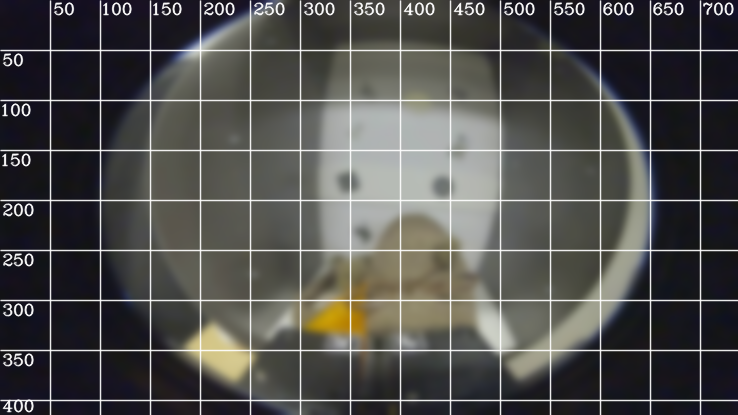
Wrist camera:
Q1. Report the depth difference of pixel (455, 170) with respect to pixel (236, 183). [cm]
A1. Depth difference is 16.2 centimeters.

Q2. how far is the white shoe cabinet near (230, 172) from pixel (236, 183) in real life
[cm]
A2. approx 1.5 centimeters

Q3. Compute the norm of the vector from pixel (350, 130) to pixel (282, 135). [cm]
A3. They're about 14.2 centimeters apart.

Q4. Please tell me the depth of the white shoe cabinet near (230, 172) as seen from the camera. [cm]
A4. Somewhere near 13.7 centimeters.

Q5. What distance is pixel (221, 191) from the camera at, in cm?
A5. The depth is 13.0 centimeters.

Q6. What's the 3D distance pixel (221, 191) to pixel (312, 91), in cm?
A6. ~24.9 centimeters

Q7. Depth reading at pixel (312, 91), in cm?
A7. Its depth is about 24.4 centimeters.

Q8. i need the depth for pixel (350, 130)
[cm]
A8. It's about 31.3 centimeters away.

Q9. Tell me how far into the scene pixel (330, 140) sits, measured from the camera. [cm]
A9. 32.0 centimeters or so.

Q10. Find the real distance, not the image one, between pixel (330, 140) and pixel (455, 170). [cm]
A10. It's about 23.7 centimeters.

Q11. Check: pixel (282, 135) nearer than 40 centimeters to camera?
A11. Yep

